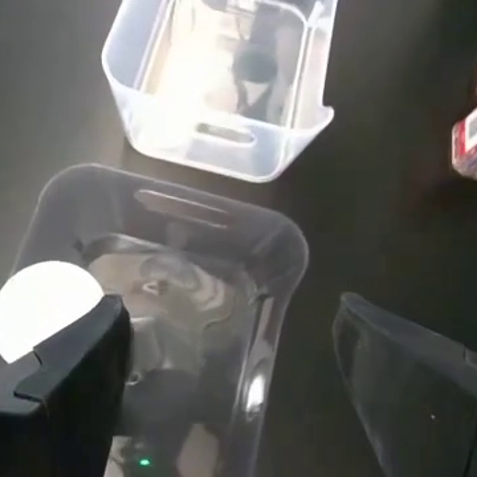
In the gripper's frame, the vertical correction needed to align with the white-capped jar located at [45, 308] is 1 inch down.
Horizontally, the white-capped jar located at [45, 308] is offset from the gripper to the left.
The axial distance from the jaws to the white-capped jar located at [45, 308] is 2 inches.
